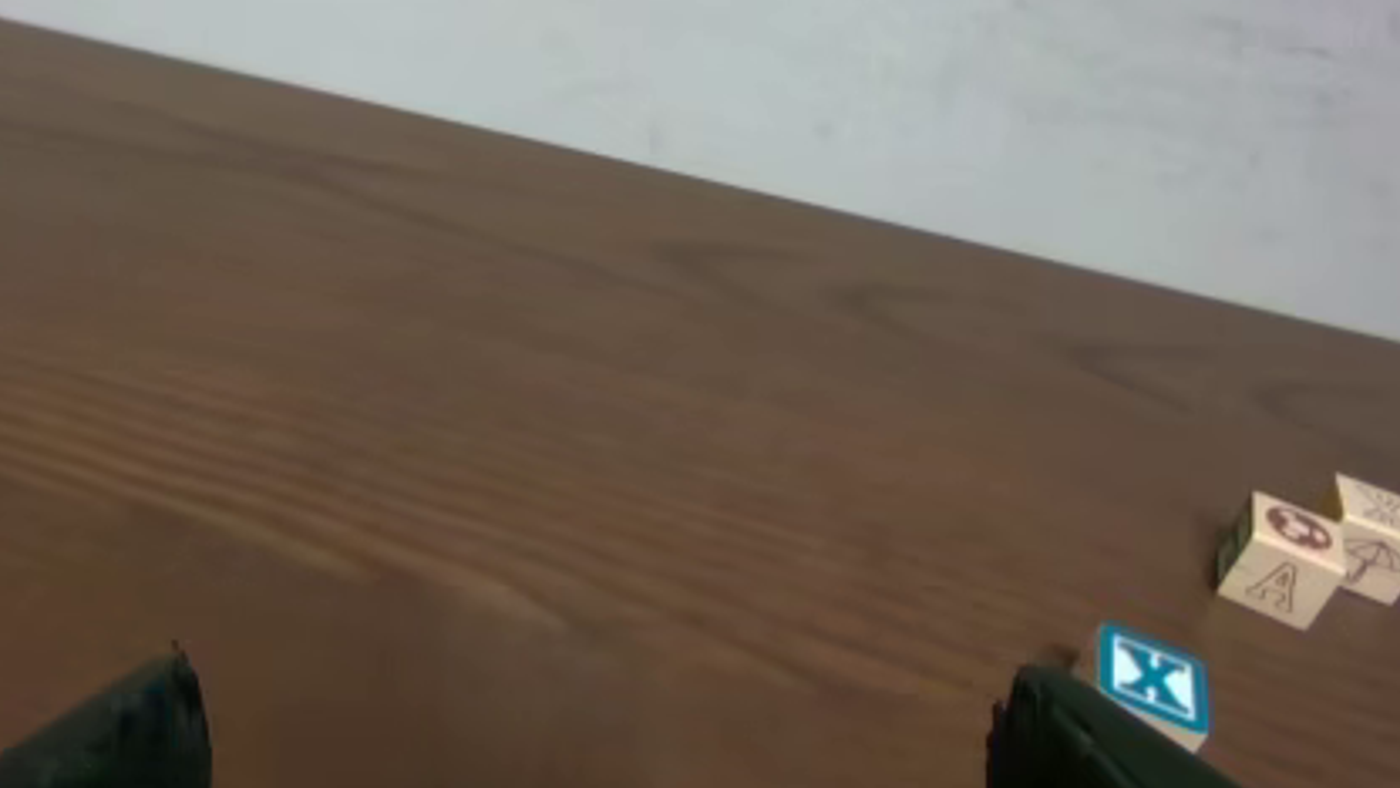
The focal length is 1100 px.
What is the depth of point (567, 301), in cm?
48.0
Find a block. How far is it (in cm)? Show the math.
Location: (1280, 553)
Edge pixels: (1261, 612), (1304, 510)
Span in the image = √((1304 - 1261)² + (612 - 510)²) = 111 px
Actual span ≈ 3.9 cm
Distance = focal length · actual span / span in the image = 1100 · 3.9 / 111 = 38.6 cm
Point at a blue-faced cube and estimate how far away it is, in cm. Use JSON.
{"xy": [1145, 671], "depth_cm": 30.3}
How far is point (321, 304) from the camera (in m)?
0.445
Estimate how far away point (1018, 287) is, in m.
0.568
